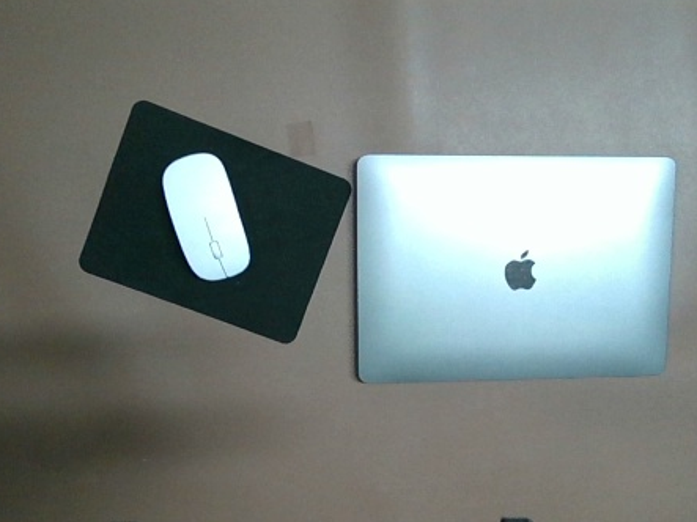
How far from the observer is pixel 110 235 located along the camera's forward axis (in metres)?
0.555

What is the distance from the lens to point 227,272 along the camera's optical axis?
0.548 metres

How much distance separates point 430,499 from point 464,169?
1.050 ft

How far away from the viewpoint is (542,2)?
1.858 feet

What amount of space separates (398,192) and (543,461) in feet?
0.988

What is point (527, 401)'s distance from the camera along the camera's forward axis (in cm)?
58.4

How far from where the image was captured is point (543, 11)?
567 mm

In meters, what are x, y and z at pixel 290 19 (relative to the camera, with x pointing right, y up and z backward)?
(-0.051, 0.213, -0.555)

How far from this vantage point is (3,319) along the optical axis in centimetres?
55.3

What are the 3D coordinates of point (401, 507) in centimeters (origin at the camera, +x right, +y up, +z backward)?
(5.3, -24.2, -58.2)

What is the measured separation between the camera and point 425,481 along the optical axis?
58.2 centimetres

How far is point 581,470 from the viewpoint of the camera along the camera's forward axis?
1.938 ft

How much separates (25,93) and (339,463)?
437mm

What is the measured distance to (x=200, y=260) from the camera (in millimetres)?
543

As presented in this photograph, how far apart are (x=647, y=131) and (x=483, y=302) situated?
22.5 cm

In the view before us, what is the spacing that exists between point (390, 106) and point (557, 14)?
17.5 centimetres

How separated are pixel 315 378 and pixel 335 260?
113mm

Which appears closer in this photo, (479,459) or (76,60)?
(76,60)

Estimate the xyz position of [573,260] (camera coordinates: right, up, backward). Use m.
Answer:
(0.213, 0.000, -0.573)
